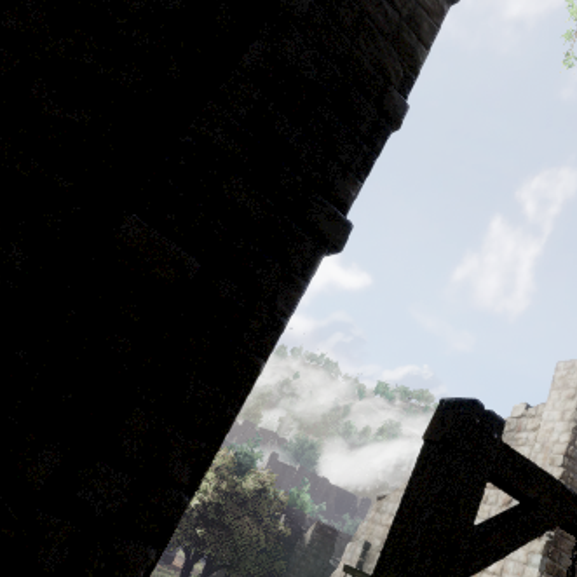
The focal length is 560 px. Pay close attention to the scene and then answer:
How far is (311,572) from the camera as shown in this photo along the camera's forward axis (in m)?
25.6

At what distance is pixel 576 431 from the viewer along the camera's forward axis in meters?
14.2

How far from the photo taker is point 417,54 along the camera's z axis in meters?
5.09

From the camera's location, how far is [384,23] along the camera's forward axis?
4.91 meters

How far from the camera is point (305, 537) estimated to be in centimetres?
2633

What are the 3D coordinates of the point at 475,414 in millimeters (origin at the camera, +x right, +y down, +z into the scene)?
(1014, 668, 2828)

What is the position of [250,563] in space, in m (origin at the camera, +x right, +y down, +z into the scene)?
(-1.47, 12.63, 25.90)

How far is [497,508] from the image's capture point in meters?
15.7

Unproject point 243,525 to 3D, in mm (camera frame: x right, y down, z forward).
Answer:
(-1713, 10451, 25019)

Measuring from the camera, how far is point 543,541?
13.1 meters

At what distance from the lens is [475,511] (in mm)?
2735

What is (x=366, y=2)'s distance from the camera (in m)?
4.84
